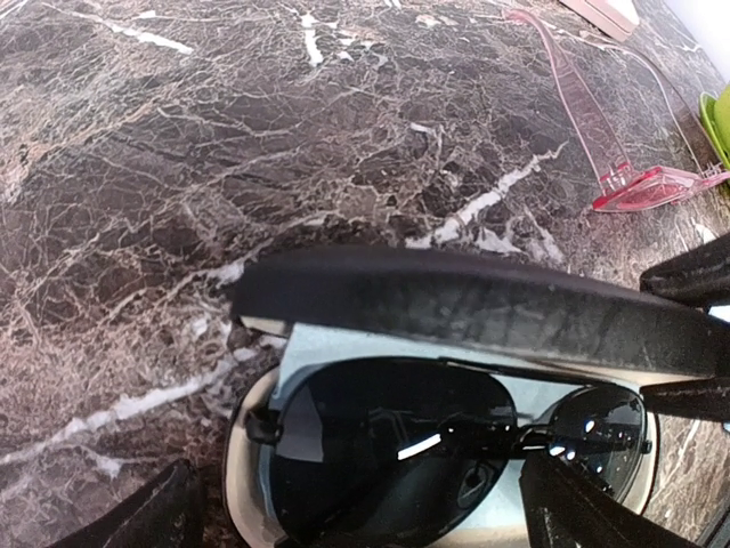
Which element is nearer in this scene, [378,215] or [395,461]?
[395,461]

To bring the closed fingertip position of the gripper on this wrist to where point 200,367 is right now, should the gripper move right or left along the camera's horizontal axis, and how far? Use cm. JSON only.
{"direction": "left", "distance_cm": 4.8}

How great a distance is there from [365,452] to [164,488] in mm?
48

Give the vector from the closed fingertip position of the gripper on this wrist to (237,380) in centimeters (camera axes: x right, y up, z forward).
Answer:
(-3.7, 2.3, 1.6)

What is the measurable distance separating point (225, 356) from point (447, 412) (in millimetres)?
64

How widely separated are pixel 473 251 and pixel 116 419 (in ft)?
0.43

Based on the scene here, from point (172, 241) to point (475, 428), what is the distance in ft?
0.34

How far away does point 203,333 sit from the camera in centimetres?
10.9

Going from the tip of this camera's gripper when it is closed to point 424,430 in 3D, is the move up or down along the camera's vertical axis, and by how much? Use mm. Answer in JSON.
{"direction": "up", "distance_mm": 18}

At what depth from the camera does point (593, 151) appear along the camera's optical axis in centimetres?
17.9

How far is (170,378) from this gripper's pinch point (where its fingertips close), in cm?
6.2

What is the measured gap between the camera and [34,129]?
112mm

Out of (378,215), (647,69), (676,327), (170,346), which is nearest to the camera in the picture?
(676,327)

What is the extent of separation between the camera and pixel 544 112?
0.585ft

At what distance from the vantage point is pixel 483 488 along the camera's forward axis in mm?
87

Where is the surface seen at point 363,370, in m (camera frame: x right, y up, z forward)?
(0.002, -0.021, 0.085)

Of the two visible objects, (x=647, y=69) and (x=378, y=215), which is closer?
(x=378, y=215)

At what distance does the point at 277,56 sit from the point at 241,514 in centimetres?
16.5

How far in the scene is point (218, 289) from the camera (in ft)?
0.38

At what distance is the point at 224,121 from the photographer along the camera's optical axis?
13.2 centimetres

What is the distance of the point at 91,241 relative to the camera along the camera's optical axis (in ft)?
0.35

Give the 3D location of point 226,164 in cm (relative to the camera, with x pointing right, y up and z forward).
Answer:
(-4.5, 3.8, 12.7)

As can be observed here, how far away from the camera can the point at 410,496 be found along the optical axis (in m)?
0.08

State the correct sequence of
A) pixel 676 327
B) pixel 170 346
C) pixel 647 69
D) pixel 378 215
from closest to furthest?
1. pixel 676 327
2. pixel 170 346
3. pixel 378 215
4. pixel 647 69

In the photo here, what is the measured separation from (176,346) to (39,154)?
0.311 feet

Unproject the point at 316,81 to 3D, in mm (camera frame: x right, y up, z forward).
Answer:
(-16, 79, 147)

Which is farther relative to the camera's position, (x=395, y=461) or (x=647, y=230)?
(x=647, y=230)
